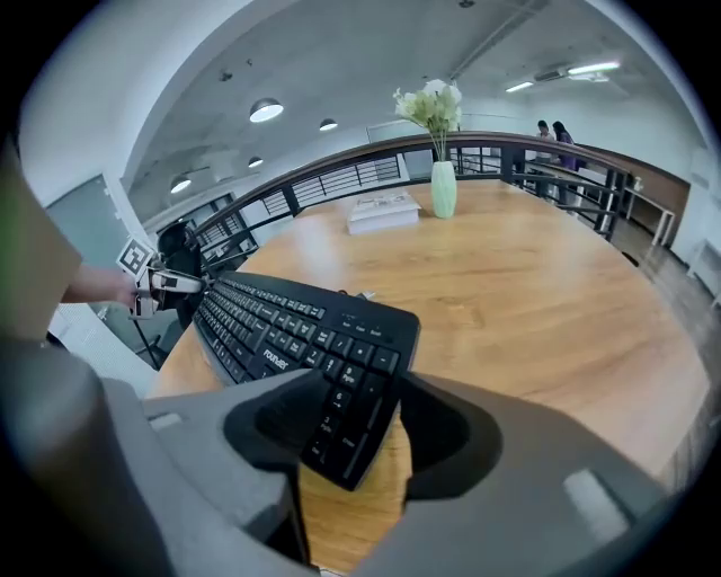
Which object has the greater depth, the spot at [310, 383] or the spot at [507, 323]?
spot at [507, 323]
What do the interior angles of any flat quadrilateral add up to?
360 degrees
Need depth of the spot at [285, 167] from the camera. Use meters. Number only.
4.86
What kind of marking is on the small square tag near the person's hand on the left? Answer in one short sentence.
It has a black and white blocky pattern, like a printed code marker.
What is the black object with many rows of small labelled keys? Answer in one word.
Keyboard
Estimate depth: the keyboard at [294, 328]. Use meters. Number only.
0.16
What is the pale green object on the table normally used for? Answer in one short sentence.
It is normally used for holding flowers.
